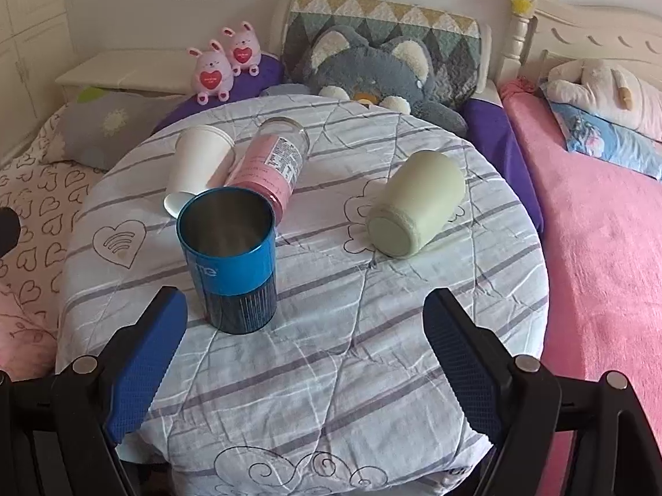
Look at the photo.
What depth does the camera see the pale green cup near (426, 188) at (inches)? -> roughly 13.0 inches
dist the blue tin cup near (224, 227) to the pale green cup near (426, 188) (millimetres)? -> roughly 195 millimetres
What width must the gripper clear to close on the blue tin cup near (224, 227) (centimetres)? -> roughly 5.8 centimetres
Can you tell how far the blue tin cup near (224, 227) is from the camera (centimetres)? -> roughly 25.1 centimetres
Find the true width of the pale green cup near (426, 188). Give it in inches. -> roughly 2.8 inches
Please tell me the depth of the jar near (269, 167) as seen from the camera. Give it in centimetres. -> roughly 34.9 centimetres
